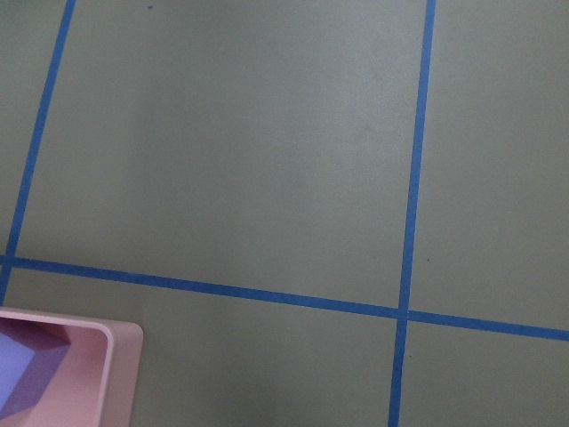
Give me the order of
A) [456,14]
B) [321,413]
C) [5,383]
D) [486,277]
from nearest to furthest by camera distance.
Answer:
[5,383] → [321,413] → [486,277] → [456,14]

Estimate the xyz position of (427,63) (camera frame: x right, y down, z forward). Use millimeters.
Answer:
(158, -165, 455)

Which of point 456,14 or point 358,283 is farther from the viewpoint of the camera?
point 456,14

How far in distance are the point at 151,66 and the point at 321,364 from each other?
0.360m

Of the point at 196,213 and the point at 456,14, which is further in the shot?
the point at 456,14

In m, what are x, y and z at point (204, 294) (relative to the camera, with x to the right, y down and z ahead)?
(-0.079, 0.082, 0.407)

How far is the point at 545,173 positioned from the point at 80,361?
508 mm

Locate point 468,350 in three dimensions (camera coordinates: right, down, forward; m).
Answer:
(0.180, 0.136, 0.402)

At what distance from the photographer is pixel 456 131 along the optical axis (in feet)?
1.448

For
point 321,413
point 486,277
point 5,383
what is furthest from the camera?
point 486,277

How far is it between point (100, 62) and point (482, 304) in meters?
0.475

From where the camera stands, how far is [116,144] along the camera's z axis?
43.2 cm

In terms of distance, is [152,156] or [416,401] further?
[152,156]

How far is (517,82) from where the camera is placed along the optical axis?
45.3cm

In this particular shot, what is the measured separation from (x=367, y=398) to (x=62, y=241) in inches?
13.33

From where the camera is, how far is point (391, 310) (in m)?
0.408

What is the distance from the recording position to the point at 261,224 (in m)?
0.420

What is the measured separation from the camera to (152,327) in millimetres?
400

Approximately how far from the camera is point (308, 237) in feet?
1.373

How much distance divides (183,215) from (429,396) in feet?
0.984

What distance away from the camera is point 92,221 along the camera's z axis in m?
0.417

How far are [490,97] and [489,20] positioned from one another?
0.094 m

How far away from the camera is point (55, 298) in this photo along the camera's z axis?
15.88 inches
